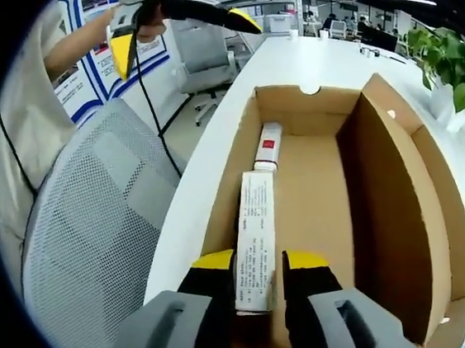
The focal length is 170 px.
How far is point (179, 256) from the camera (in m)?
0.18
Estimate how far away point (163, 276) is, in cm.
16.0
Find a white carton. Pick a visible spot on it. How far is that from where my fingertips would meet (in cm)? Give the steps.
Where the fingertips would meet: at (273, 245), depth ≈ 12.8 cm
White carton: at (255, 246), depth ≈ 11.4 cm
Ahead = object depth − fingertip depth = 11.4 − 12.8 = -1.4 cm
Right of the fingertips ≈ -1.4 cm
Down from the fingertips ≈ -0.6 cm
Distance = √(ahead² + right² + down²) = √((-1.4)² + (-1.4)² + (-0.6)²) = 2.1 cm
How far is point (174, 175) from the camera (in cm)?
25.2
